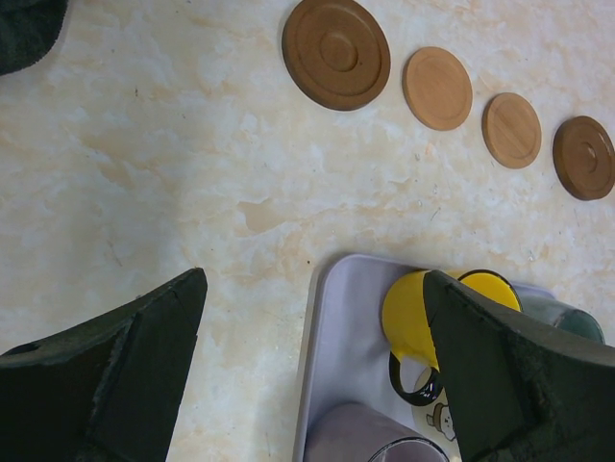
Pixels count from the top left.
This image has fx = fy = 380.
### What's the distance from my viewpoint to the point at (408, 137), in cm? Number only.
38.2

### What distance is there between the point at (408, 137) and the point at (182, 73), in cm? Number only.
22.1

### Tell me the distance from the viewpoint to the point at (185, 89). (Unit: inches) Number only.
11.9

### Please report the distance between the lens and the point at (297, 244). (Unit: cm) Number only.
32.7

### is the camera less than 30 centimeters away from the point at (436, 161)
No

